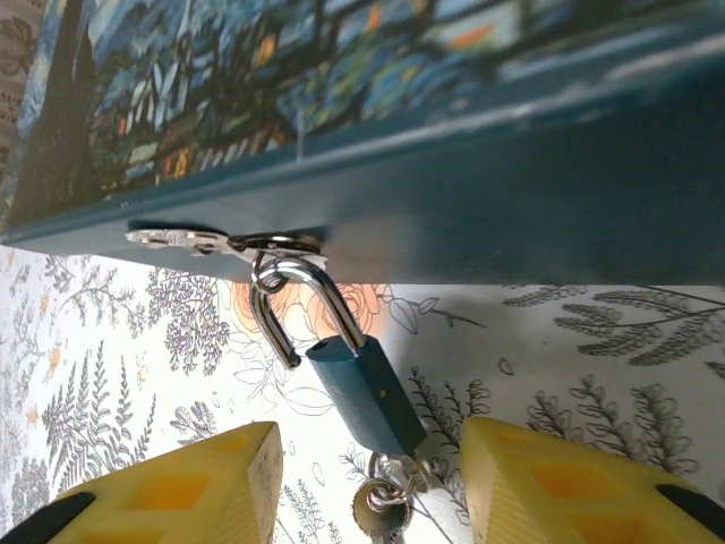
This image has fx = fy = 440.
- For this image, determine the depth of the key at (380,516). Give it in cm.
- The estimated depth of the key at (380,516) from the camera is 10.7 cm.
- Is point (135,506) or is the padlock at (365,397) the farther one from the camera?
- In this photo, of point (135,506) and the padlock at (365,397), the more distant one is the padlock at (365,397).
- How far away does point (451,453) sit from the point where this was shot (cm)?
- The distance between the lens and point (451,453) is 10.3 cm.
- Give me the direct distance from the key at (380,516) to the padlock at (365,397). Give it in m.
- The distance from the key at (380,516) to the padlock at (365,397) is 0.037 m.
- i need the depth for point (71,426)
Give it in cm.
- From the lens, point (71,426) is about 24.6 cm away.
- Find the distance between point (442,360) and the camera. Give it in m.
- In this image, the depth of point (442,360) is roughly 0.109 m.
